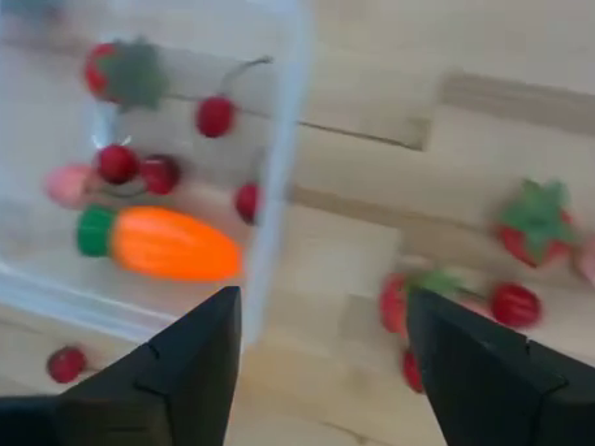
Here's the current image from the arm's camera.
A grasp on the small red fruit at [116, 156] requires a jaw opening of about 22mm.
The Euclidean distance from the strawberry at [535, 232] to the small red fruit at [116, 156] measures 220mm.
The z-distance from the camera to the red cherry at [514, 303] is 214mm.
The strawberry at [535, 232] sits 194mm from the camera.
